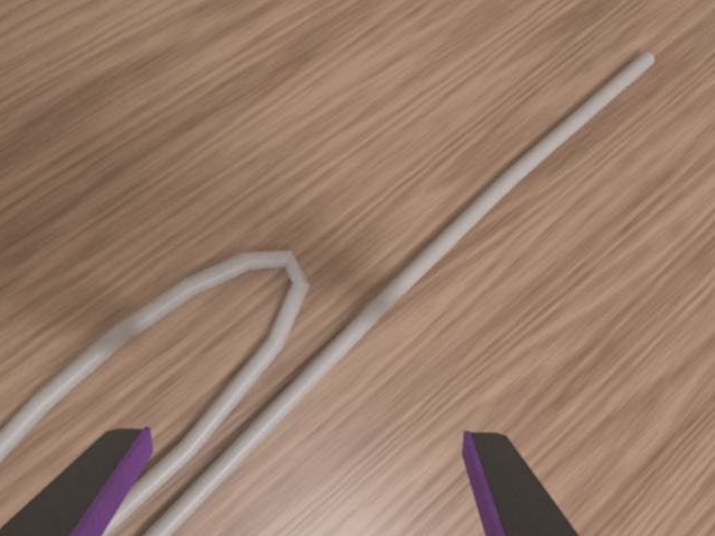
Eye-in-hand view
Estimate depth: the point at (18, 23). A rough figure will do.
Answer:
137 mm
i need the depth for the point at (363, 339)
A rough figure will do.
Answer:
149 mm
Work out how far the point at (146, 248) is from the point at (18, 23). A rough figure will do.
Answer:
67 mm
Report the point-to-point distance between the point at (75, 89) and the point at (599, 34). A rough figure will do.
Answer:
162 mm
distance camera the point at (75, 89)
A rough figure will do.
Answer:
139 mm
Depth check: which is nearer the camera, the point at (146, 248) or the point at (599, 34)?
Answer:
The point at (146, 248)
